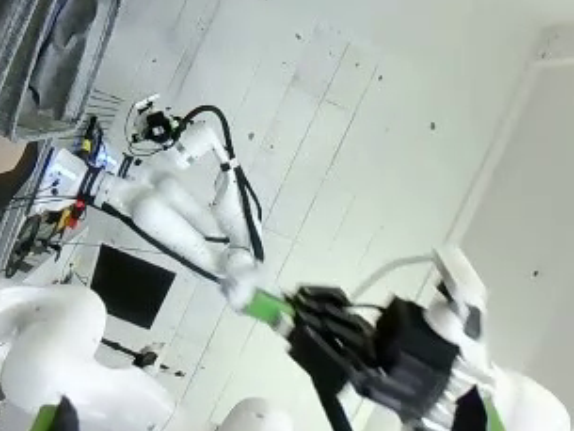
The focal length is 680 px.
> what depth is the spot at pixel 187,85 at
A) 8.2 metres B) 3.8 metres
B
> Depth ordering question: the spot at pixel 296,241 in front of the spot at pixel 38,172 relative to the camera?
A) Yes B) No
B
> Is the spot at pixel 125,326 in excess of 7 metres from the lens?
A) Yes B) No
B
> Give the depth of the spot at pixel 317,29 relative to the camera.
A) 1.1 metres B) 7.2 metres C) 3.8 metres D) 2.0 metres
C
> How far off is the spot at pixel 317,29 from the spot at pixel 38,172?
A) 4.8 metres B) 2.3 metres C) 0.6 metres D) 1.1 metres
B
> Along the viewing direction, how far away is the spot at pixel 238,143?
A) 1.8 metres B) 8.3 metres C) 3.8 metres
C
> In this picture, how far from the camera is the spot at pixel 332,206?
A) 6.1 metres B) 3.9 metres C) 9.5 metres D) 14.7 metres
B
